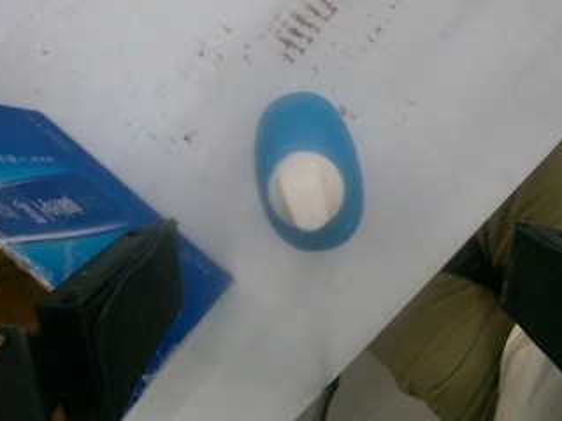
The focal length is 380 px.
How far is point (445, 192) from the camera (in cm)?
34.5
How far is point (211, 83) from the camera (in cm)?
34.5
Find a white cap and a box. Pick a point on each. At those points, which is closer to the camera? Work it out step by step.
White cap: at (304, 186), depth ≈ 15.6 cm
Box: at (20, 183), depth ≈ 25.0 cm
Depths: 15.6 < 25.0
Closer to the camera: white cap
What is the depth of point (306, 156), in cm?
16.2
